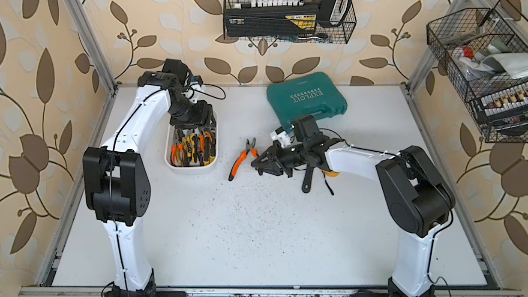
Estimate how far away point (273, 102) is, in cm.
113.1
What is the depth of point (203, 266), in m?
0.84
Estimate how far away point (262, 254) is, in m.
0.84
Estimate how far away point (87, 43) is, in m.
1.09
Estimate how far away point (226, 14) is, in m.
0.83
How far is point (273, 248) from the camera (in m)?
0.85
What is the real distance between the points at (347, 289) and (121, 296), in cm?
53.0
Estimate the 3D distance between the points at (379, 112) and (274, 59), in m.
0.42
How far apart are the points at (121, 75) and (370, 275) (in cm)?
107.4
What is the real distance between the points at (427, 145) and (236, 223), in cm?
70.7
